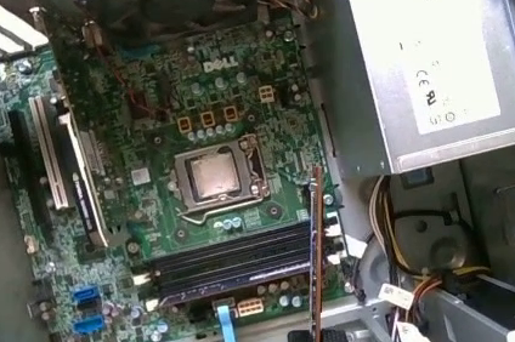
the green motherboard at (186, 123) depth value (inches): 14.6
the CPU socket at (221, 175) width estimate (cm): 6.8
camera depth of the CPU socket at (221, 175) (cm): 37.2
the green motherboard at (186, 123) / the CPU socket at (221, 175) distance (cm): 4.8
